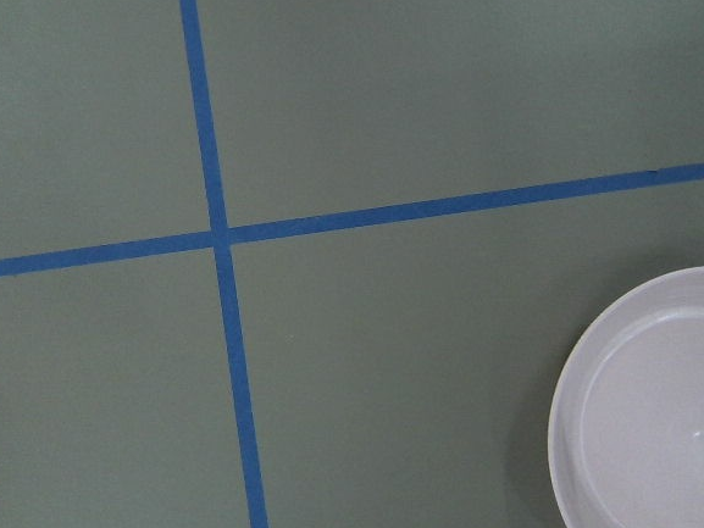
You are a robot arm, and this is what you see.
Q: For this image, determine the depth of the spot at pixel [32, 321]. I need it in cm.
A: About 33.8cm.
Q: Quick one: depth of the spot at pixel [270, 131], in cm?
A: About 34.8cm.
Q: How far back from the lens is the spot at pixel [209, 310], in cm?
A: About 34.1cm.
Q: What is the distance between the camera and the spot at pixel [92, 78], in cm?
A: About 34.8cm.
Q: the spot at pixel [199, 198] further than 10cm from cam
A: Yep.
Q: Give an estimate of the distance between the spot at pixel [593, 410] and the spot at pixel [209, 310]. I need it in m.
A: About 0.237m.
